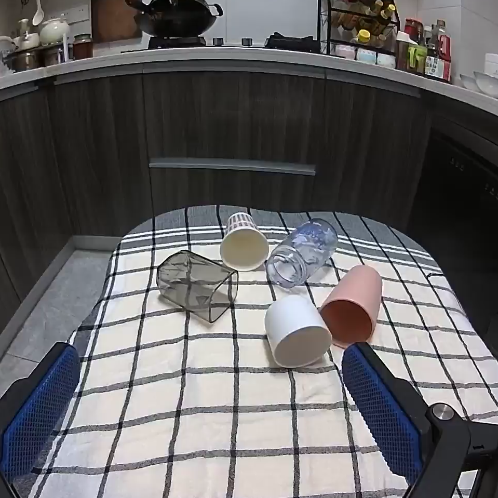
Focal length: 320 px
Input: Measuring distance in pixels from the image's bottom edge, which of the cream paper cup near (243, 242) or the wok is closer?
Output: the cream paper cup
Input: Would a leftward swipe starting at the white cup near (296, 331), as seen by the camera, head toward the smoky square cup near (197, 285)?
Output: yes
Input: If y coordinates were measured upward from the bottom edge of the photo, which of the white cup near (296, 331) or the wok would have the larger y?
Output: the wok
